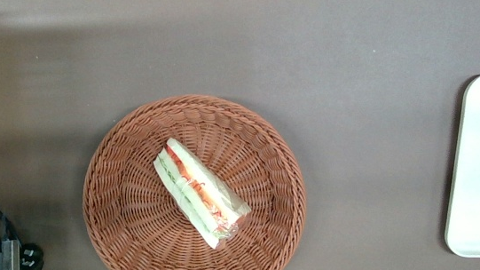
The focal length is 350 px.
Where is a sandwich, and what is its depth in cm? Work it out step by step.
Position in the image: (196, 194)
Edges: (181, 209), (213, 174)
Size in pixels = √((213 − 181)² + (209 − 174)²) = 47 px
Actual size ≈ 5.5 cm
Depth = focal length × actual size / size in pixels = 350 × 5.5 / 47 = 41.0 cm
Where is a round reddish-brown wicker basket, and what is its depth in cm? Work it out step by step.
Position in the image: (129, 266)
Edges: (82, 202), (305, 202)
Size in pixels = 305 − 82 = 223 px
Actual size ≈ 29.1 cm
Depth = focal length × actual size / size in pixels = 350 × 29.1 / 223 = 45.7 cm
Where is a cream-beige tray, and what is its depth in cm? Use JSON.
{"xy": [471, 167], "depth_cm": 48.5}
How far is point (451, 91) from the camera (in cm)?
47.1
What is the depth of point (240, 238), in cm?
50.0
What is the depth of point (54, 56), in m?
0.473
